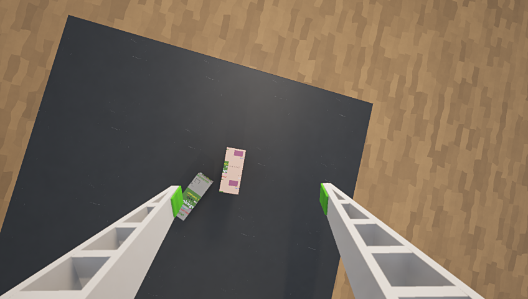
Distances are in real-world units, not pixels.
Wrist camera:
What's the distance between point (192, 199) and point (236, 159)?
Approximately 170 millimeters
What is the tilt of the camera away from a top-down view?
Approximately 8 degrees
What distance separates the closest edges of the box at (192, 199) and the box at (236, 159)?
Approximately 23 millimeters
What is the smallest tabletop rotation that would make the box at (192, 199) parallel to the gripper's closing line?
Approximately 52 degrees
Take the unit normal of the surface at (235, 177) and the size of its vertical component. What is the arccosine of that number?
Approximately 0 degrees
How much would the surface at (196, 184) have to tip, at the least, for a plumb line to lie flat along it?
Approximately 90 degrees
